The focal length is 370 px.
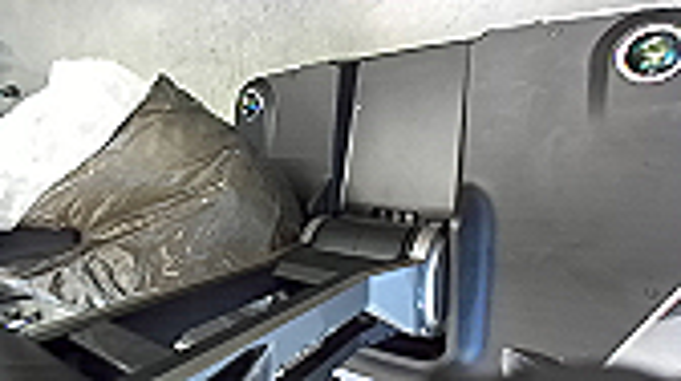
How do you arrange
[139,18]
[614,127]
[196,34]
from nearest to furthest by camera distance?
[614,127] → [196,34] → [139,18]

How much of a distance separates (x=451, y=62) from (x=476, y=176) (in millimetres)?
184

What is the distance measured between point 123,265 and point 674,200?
1.763ft

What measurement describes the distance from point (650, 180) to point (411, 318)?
0.268 m

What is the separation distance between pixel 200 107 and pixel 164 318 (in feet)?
0.835

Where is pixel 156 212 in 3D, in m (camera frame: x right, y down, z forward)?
(-0.192, 0.023, 0.383)

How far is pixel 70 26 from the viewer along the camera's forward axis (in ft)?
4.916

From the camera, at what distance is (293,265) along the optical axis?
350 mm

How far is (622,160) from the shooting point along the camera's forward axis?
36.7cm

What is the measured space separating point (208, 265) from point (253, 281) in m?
0.087

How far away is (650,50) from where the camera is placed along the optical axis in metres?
0.348

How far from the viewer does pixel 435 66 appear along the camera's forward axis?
20.86 inches

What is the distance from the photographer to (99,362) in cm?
19.9

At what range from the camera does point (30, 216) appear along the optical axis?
374 mm

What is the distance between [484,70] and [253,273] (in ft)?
1.147

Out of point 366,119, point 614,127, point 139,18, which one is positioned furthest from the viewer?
point 139,18

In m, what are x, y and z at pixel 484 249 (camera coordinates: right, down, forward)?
(0.163, 0.066, 0.413)

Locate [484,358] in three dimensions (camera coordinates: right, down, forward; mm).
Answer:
(162, 188, 409)

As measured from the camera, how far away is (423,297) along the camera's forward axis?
376 mm

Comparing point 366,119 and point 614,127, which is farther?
point 366,119

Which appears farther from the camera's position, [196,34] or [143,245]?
[196,34]

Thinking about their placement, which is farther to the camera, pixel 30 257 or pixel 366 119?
pixel 366 119

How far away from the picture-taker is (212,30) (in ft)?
3.481
